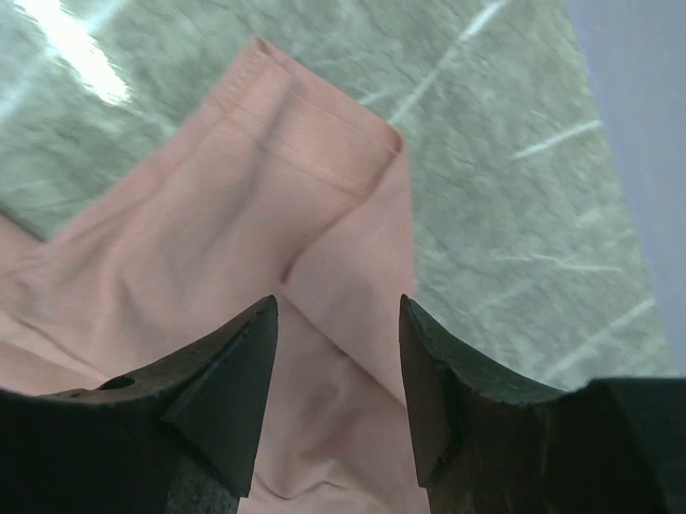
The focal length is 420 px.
<question>How far apart are the jaw tips and the folded sleeve at (268, 182)?</question>
<answer>About 57 mm</answer>
